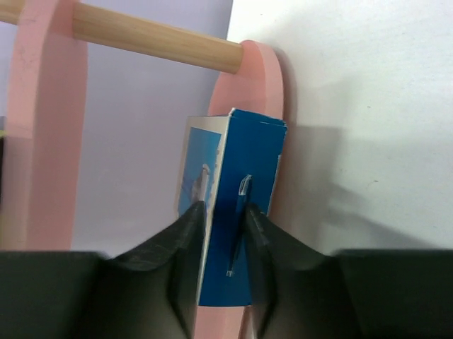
Question: Turned a quarter turn counterclockwise, would the pale wooden-looking rod at (101, 26) sit above the blue cardboard razor pack at (231, 151) in the picture?
Answer: no

Question: A rope from the camera is just long enough to reach the blue cardboard razor pack at (231, 151). Would it reach the pale wooden-looking rod at (101, 26) too?
Answer: no

Question: If you ran a tape measure from the lens to each object, which of the pale wooden-looking rod at (101, 26) or the blue cardboard razor pack at (231, 151) would give the smaller reading?
Answer: the blue cardboard razor pack

